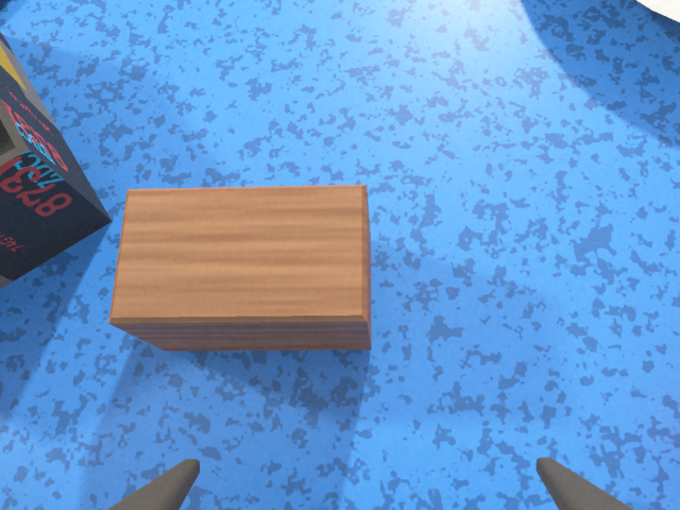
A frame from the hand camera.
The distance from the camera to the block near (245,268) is 6 inches.
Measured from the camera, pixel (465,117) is 8 inches away.
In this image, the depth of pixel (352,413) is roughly 7 inches.
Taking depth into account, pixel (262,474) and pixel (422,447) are 2 inches apart.
